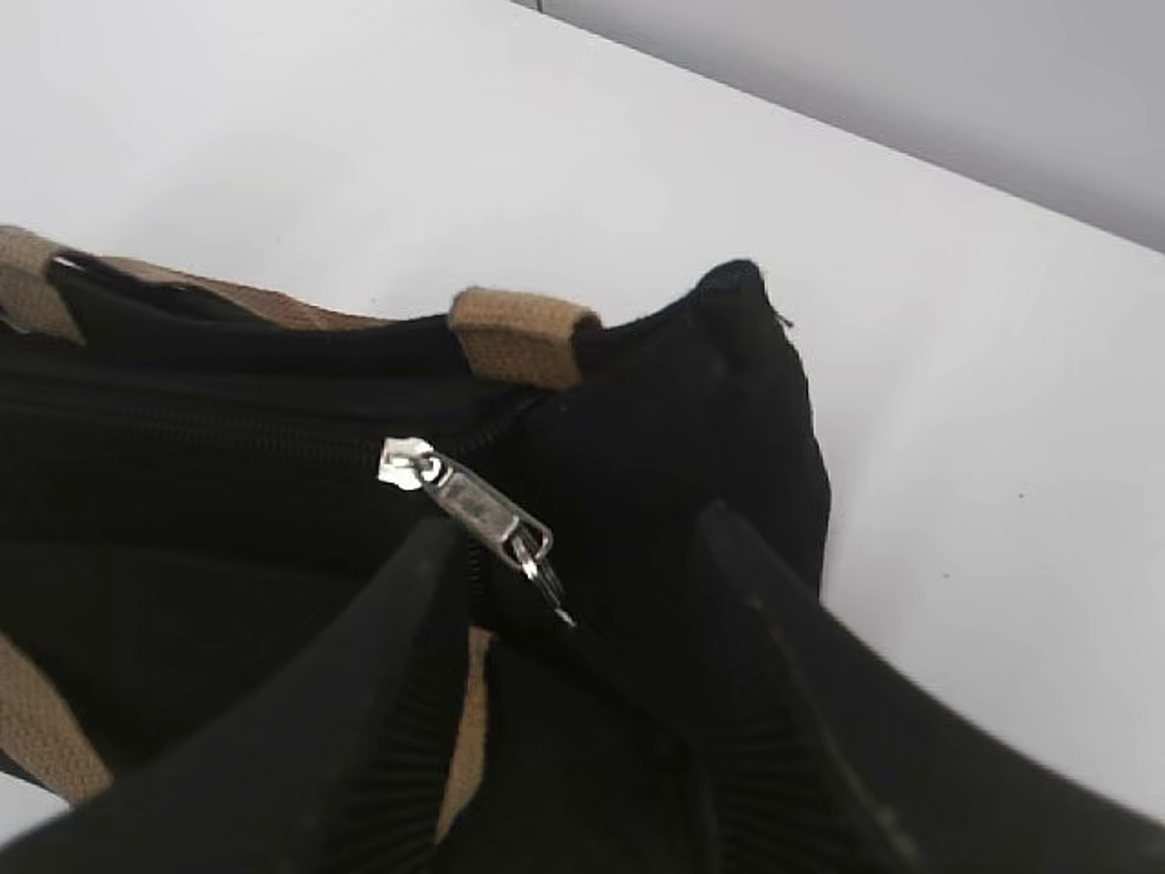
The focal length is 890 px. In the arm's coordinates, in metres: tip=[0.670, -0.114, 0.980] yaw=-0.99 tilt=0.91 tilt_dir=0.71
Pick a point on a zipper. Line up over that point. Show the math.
Zipper: at (275, 439)
Where the gripper would land: (661, 747)
Gap right in the image ≈ -0.053 m
Gap up in the image ≈ 0.032 m
Image right, in the arm's axes = (cos(yaw), sin(yaw)) = (cos(-0.99), sin(-0.99)) = (0.549, -0.836)
Image up, in the arm's axes = (-sin(yaw), cos(yaw)) = (0.836, 0.549)
Move = gap right × image right + gap up × image up = -0.053 × (0.549, -0.836) + 0.032 × (0.836, 0.549) = (-0.002, 0.062) m
Target = tip + move = (0.670, -0.114) + (-0.002, 0.062) = (0.668, -0.052) m
Distance to move = √((-0.002)² + 0.062²) = 0.062 m
Lined up to begin with (within 0.02 m)? 0.062 ≥ 0.02, so no
